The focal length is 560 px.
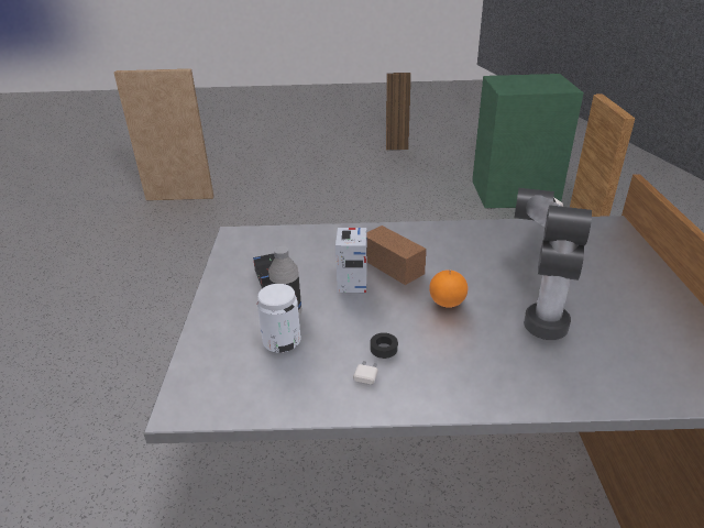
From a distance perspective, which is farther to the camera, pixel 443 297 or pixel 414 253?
pixel 414 253

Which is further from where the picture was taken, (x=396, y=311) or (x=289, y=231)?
(x=289, y=231)

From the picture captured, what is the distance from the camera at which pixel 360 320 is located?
1199 mm

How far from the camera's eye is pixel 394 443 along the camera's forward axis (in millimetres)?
1896

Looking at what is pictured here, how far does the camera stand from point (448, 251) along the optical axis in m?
1.425

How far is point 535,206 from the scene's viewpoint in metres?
1.153

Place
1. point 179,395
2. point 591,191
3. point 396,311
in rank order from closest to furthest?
point 179,395 < point 396,311 < point 591,191

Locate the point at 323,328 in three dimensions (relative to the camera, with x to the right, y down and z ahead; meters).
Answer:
(-0.060, 0.137, 1.180)

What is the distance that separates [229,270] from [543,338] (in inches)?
29.44

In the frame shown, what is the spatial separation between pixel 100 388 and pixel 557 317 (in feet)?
5.769

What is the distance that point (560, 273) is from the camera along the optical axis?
105.5 cm

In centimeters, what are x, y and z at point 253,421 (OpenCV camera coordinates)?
(-17.2, 27.6, 97.3)

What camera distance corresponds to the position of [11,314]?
2550mm

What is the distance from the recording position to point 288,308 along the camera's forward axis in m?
1.068

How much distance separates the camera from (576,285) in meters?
1.288

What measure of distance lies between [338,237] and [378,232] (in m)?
0.157

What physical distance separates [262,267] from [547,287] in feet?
2.081
